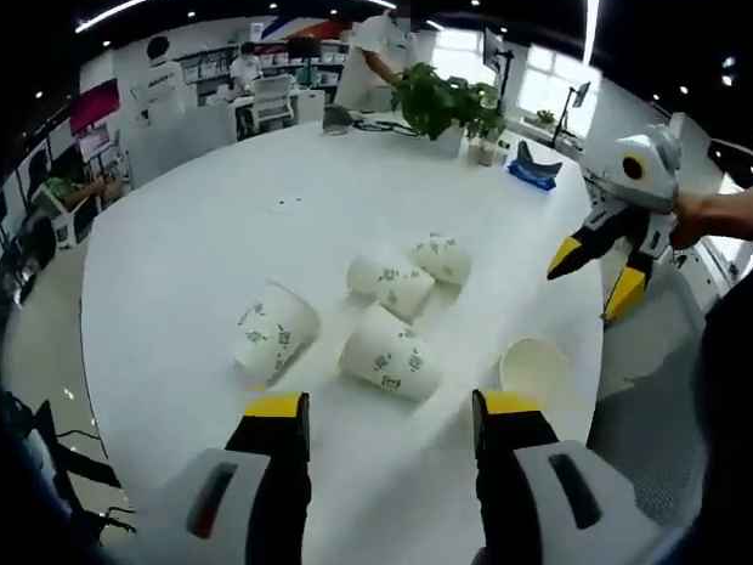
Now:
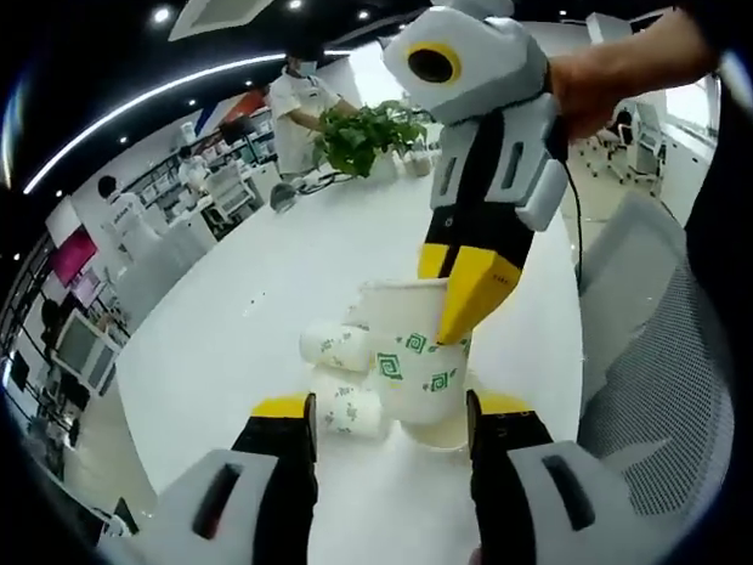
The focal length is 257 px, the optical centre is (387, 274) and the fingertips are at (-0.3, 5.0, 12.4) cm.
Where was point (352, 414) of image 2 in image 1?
[414, 364]
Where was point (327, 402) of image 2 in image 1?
[382, 341]
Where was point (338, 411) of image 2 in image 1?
[397, 355]
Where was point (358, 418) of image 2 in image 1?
[419, 370]
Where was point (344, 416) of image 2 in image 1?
[402, 363]
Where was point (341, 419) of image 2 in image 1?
[397, 367]
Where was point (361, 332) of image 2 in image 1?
[428, 277]
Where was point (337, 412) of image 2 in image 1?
[395, 356]
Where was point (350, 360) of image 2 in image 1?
[408, 300]
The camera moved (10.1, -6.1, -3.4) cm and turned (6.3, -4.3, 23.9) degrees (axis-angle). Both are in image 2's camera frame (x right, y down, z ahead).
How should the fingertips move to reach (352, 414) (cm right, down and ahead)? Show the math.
In image 1: (414, 364)
Lens distortion: large, but it mostly cancels out here
Without the rotation = (414, 364) rotated by (-6.3, 4.3, -23.9) degrees = (477, 374)
Shift in x = 477 - 352 = 125 px
Pixels from centre = 477 - 387 = 90 px
Depth = (focal length * move right - pixels from centre * move ahead) / shift = (257 * 10.1 - 90 * (-3.4)) / 125 = (2595.7 - (-306)) / 125 = 2901.7 / 125 = 23.2 cm
Right of the camera ≈ -3.6 cm
Down from the camera ≈ 14.3 cm
Offset = (right, down, depth) - fingertips = (-3.6, 14.3, 23.2) - (-0.3, 5.0, 12.4) = (-3.3, 9.3, 10.8) cm
Would the fingertips close on that exact spot? no
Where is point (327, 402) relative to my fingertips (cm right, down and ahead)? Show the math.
In image 1: (382, 341)
Lens distortion: too large to triangulate
Estimated depth ≈ 23.3 cm
Right of the camera ≈ -6.1 cm
Down from the camera ≈ 13.1 cm
Offset = (right, down, depth) - fingertips = (-6.1, 13.1, 23.3) - (-0.3, 5.0, 12.4) = (-5.8, 8.1, 10.9) cm
Would the fingertips close on that exact spot? no
